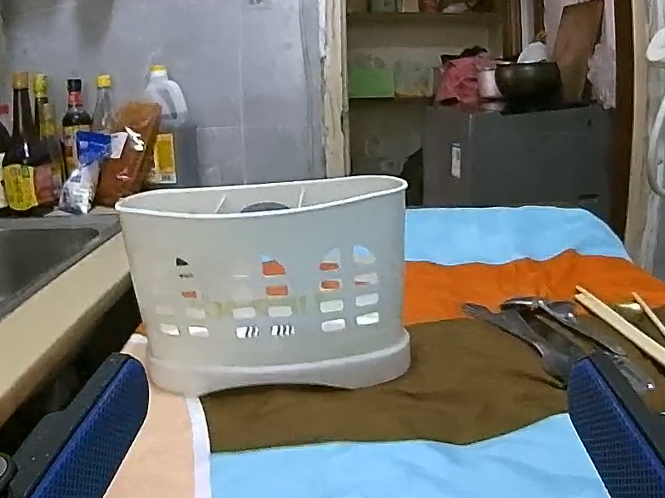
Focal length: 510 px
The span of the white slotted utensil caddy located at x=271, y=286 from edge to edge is 173 mm.
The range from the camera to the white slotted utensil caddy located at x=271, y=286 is 296 mm.
